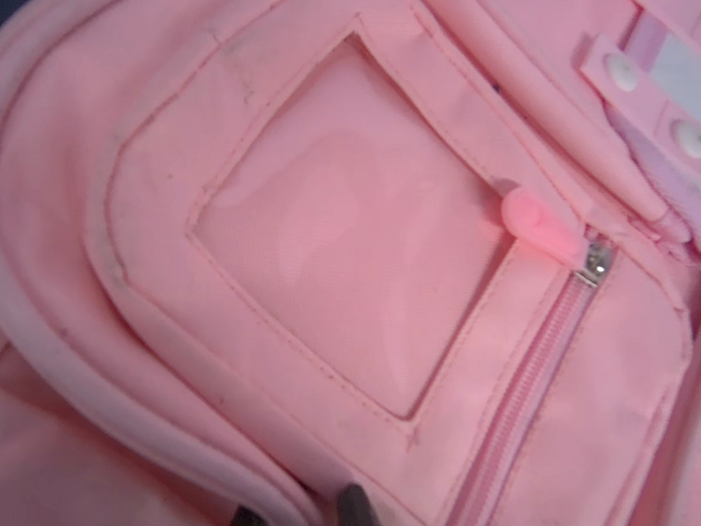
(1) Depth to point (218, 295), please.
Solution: Around 87 mm.
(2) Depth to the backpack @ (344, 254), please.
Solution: Around 105 mm.
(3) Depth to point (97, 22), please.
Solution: Around 80 mm.
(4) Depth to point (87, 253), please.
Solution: Around 76 mm.
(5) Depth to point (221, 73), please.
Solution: Around 90 mm.
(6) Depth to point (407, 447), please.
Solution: Around 104 mm.
